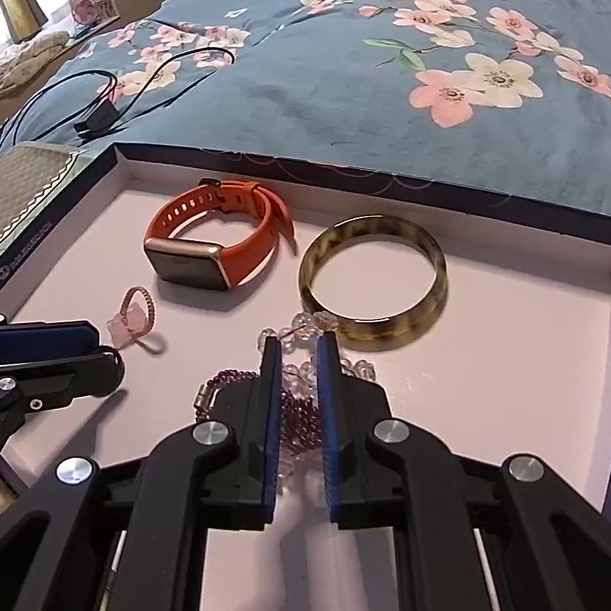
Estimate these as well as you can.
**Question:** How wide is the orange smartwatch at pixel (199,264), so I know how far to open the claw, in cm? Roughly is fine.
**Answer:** Side to side, the width of the orange smartwatch at pixel (199,264) is about 7 cm.

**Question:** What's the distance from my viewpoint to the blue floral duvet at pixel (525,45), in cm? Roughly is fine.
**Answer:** The camera is separated from the blue floral duvet at pixel (525,45) by 44 cm.

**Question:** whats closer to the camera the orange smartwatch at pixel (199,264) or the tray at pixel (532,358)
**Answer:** Looking at the orange smartwatch at pixel (199,264) and the tray at pixel (532,358), what sits nearer the lens is the tray.

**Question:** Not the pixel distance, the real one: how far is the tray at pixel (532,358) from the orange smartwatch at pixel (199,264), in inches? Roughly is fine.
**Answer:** A straight line from the tray at pixel (532,358) to the orange smartwatch at pixel (199,264) would be 6 in long.

